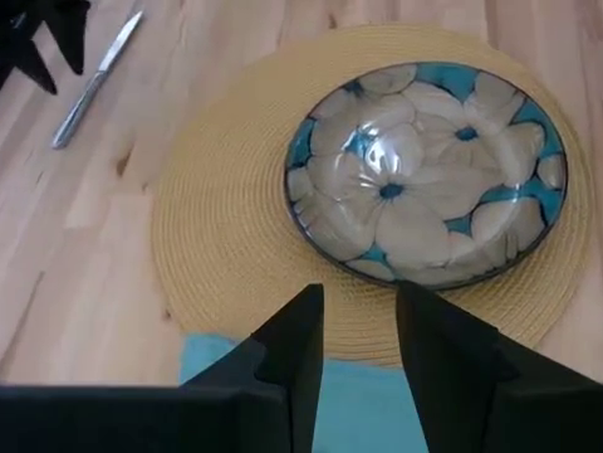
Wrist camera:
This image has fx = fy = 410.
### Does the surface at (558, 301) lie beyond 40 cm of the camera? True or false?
false

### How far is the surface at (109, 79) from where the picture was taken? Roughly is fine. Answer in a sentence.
It's about 50 cm away.

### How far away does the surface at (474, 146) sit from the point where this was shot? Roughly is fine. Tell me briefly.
About 33 cm.

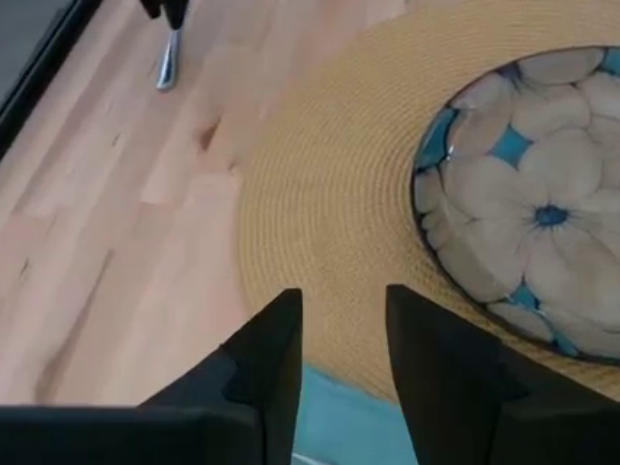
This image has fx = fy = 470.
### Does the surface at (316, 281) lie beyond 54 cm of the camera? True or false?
false

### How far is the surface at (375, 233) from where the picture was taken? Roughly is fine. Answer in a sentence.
It's about 33 cm away.

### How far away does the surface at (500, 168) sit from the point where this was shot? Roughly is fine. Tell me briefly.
About 31 cm.

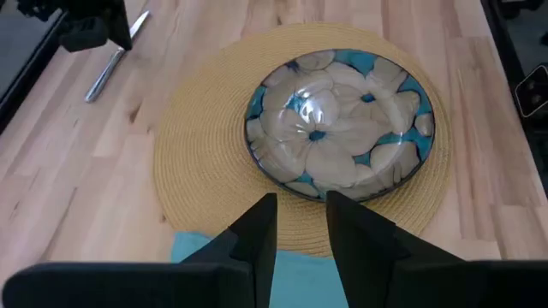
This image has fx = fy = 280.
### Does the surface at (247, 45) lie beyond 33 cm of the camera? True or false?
true

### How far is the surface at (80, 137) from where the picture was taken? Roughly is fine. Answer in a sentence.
It's about 41 cm away.

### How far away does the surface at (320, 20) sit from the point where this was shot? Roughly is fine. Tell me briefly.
About 45 cm.

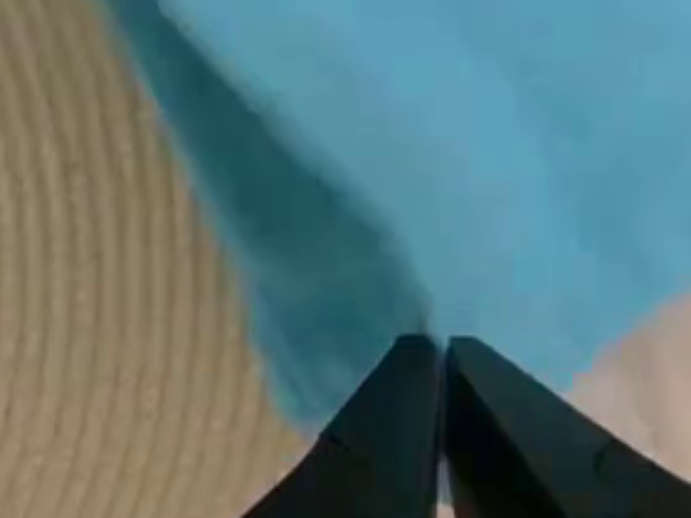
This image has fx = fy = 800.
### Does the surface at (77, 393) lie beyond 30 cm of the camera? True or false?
false

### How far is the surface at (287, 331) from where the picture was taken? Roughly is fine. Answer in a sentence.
It's about 17 cm away.

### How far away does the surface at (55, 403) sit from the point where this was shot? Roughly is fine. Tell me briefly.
About 17 cm.

